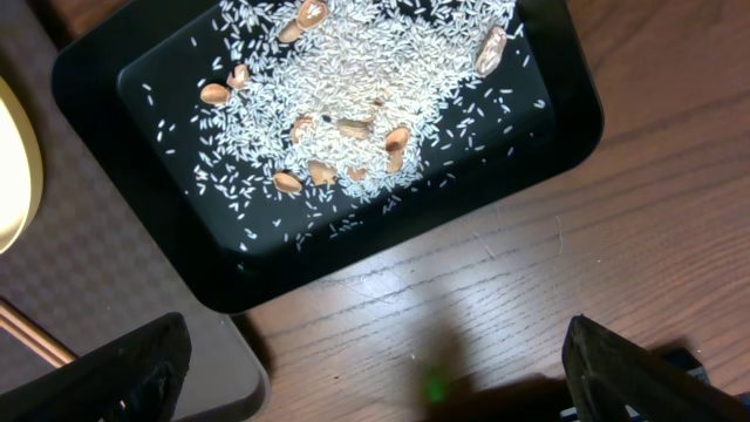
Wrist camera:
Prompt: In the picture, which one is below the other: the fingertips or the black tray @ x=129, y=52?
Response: The fingertips appear below the black tray @ x=129, y=52 in the picture.

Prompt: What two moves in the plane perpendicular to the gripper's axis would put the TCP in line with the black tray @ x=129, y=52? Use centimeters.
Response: Shift 15.3 cm to the left and 6.3 cm up.

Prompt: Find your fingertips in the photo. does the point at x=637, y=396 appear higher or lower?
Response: In the photo, the point at x=637, y=396 appears lower than the fingertips.

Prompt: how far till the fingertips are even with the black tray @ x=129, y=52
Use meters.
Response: 0.183 m.

